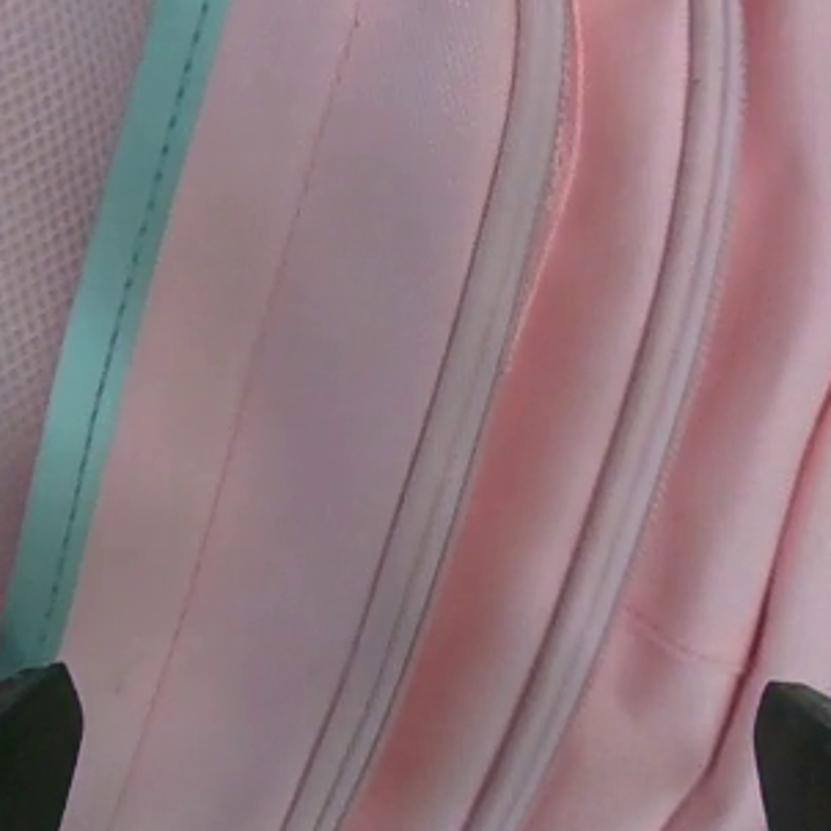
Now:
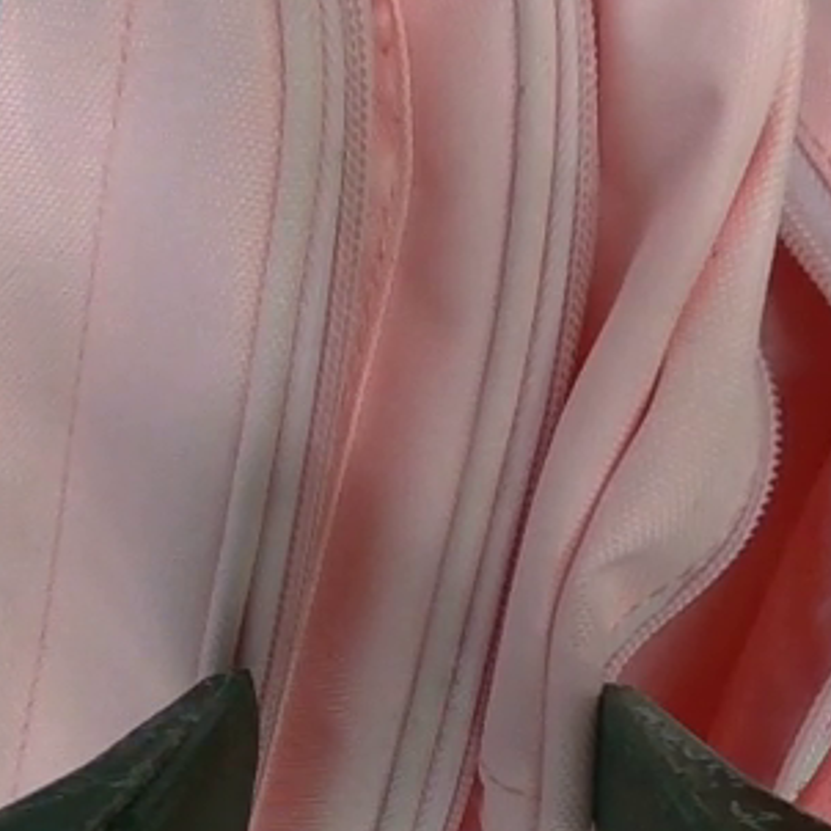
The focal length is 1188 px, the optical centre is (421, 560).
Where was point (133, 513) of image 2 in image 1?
[265, 459]
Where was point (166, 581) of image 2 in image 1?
[290, 521]
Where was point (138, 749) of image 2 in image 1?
on the gripper
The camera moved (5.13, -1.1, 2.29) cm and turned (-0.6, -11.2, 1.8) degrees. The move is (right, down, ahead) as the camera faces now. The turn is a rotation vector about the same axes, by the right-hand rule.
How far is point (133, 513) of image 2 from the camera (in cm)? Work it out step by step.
In image 1: (265, 459)
Lens distortion: small
With the camera's turn undone = (265, 459) rotated by (0.6, 11.2, -1.8) degrees = (495, 448)
Disparity in x = 495 - 133 = 362 px
Pixels from centre = 495 - 421 = 74 px
Depth = (focal length * move right - pixels from centre * move ahead) / disparity = (1188 * 5.13 - 74 * 2.29) / 362 = (6094.44 - 169.46) / 362 = 5924.98 / 362 = 16.4 cm
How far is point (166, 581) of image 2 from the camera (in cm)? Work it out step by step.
In image 1: (290, 521)
Lens distortion: small
With the camera's turn undone = (290, 521) rotated by (0.6, 11.2, -1.8) degrees = (522, 509)
Disparity in x = 522 - 166 = 356 px
Pixels from centre = 522 - 421 = 101 px
Depth = (focal length * move right - pixels from centre * move ahead) / disparity = (1188 * 5.13 - 101 * 2.29) / 356 = (6094.44 - 231.29) / 356 = 5863.15 / 356 = 16.5 cm
